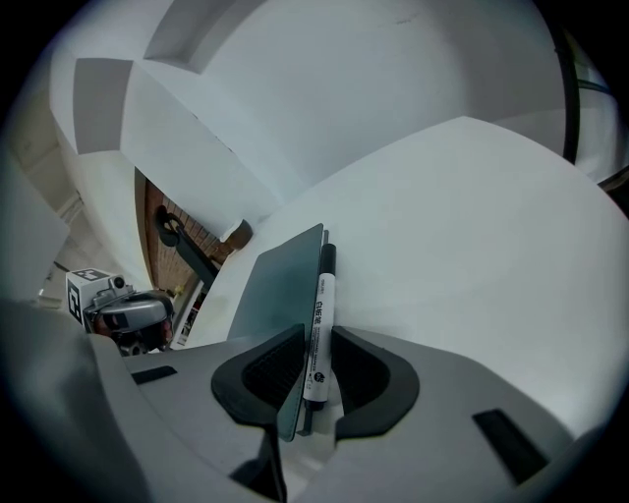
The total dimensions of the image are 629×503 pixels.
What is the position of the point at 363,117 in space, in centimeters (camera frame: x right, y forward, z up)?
(10.4, 25.5, 30.3)

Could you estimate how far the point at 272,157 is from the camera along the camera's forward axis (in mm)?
362

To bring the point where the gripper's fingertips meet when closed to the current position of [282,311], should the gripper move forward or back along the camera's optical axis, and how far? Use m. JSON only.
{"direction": "forward", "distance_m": 0.036}

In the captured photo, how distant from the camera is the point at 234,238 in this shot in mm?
414

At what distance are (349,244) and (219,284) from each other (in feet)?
1.348

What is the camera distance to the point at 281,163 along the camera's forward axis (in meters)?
0.375

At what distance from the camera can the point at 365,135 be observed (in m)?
0.286

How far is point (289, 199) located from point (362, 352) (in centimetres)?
44.6

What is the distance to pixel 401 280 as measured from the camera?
10.7cm

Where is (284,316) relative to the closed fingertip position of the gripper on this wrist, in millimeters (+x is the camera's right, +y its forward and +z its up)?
(-24, 31, -10)

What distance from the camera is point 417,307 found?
0.088m

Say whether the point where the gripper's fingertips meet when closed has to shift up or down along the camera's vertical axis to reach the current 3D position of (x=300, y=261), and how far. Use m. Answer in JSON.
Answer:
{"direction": "up", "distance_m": 0.043}

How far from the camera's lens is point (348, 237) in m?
0.175

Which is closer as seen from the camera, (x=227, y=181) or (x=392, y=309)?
(x=392, y=309)

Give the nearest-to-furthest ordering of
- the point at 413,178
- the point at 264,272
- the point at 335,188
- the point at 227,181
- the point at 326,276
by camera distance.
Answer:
the point at 326,276
the point at 413,178
the point at 264,272
the point at 335,188
the point at 227,181

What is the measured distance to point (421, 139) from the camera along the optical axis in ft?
0.679

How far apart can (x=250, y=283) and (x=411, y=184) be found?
0.276m

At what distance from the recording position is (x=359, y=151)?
0.318 meters

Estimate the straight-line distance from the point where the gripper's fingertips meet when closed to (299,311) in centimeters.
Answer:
2.8

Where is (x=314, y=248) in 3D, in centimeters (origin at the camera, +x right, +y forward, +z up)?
(-0.3, 16.5, 0.5)

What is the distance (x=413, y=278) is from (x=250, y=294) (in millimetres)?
209

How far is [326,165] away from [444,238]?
1.153 feet

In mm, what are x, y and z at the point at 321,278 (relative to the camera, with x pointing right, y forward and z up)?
(5, 140, -24)

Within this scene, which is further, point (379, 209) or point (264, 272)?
point (264, 272)

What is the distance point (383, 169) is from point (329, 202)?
0.111 metres

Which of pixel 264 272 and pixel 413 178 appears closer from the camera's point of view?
pixel 413 178

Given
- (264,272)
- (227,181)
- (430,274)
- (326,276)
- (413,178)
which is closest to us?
(430,274)
